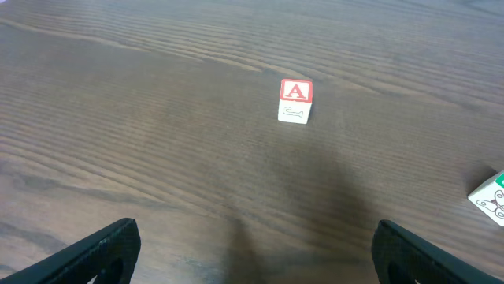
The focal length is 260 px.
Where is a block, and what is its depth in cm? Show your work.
Position in the image: (296, 90)
Opposite edges: (293, 122), (298, 80)
Size in the image = sqrt((298 - 293)^2 + (122 - 80)^2) = 42 px
True size: about 4.1 cm
Distance = focal length * true size / size in the image = 260 * 4.1 / 42 = 25.4 cm
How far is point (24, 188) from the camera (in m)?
0.222
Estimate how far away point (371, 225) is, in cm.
20.0
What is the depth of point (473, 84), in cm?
29.1
